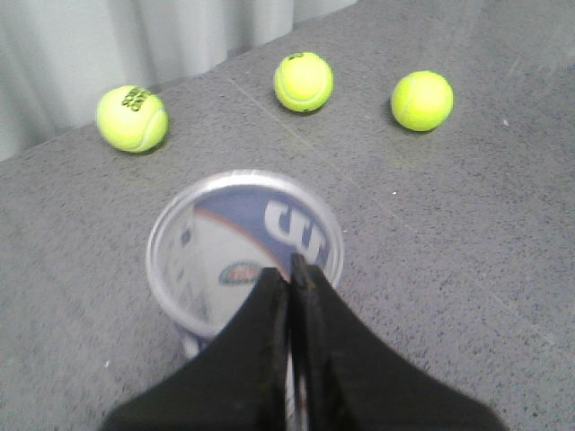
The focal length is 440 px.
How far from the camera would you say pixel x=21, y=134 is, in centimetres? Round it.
approx. 46 centimetres

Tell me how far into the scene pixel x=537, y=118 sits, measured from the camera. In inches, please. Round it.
approx. 22 inches

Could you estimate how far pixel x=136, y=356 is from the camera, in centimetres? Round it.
approx. 34 centimetres

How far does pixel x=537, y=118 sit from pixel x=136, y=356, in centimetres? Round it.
approx. 53 centimetres

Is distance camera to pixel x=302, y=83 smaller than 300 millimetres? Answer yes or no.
no

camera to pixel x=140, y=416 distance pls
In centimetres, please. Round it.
approx. 6 centimetres

